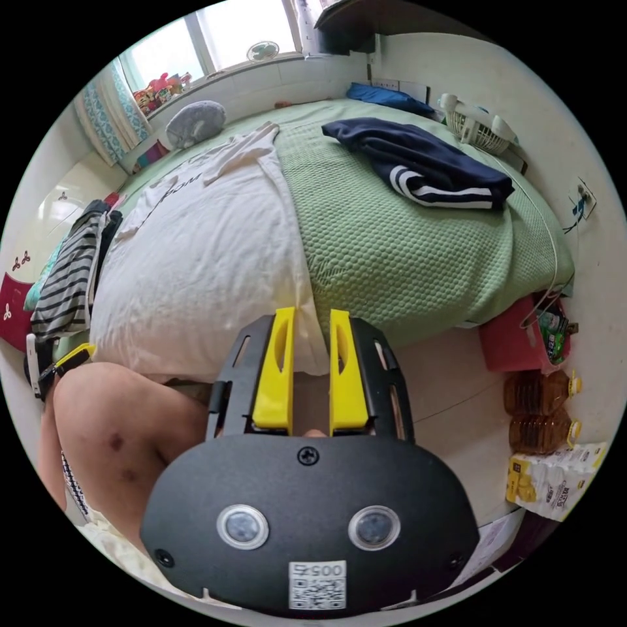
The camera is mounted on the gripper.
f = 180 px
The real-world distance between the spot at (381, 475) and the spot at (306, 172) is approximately 30.2 centimetres.
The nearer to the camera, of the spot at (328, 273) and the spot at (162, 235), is the spot at (328, 273).
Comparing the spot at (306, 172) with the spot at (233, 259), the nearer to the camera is the spot at (233, 259).
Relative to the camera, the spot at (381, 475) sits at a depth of 3.9 centimetres.
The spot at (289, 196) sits 18.0 centimetres from the camera.
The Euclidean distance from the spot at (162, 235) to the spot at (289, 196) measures 23.6 centimetres.
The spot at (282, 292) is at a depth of 16.1 centimetres.
